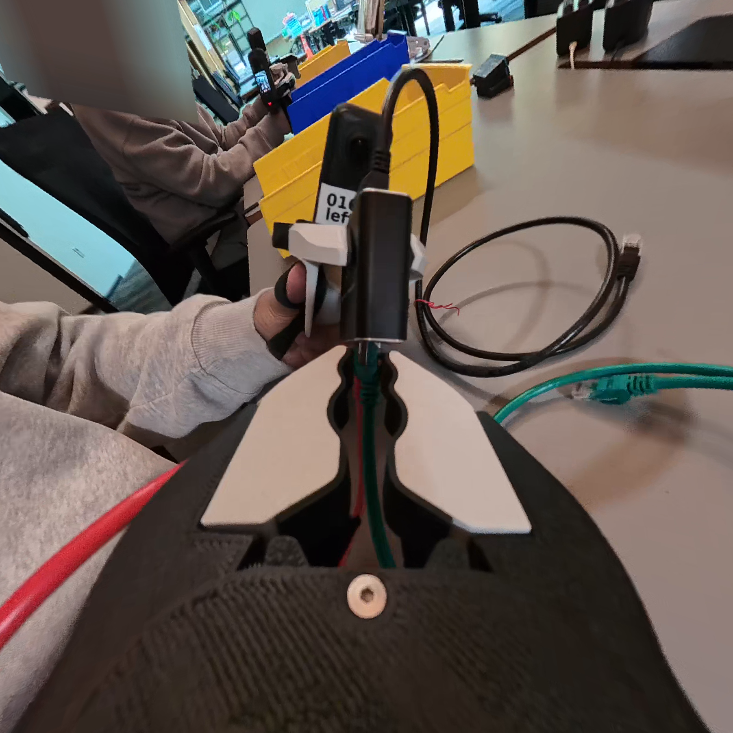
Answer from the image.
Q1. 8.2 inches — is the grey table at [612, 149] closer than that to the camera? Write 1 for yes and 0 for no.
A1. 0

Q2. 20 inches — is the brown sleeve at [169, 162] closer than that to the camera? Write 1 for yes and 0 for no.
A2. 0

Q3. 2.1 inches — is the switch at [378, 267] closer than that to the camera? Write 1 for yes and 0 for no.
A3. 0

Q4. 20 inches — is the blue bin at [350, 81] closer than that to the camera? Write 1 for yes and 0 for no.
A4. 0

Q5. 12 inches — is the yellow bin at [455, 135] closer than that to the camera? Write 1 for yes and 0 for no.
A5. 0

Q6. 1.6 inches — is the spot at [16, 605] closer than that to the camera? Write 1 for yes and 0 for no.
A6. 0

